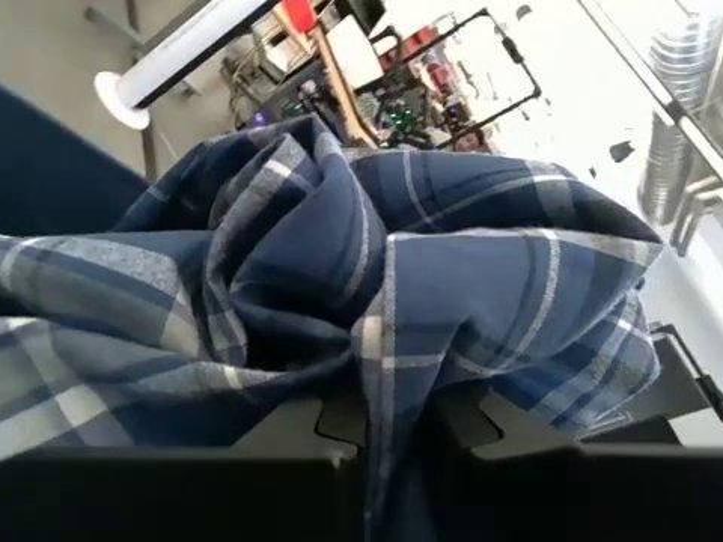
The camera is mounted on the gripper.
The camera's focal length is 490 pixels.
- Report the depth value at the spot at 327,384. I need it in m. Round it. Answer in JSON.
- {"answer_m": 0.07}
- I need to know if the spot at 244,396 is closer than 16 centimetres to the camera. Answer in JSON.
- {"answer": true}
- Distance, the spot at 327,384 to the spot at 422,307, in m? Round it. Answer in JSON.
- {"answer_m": 0.02}
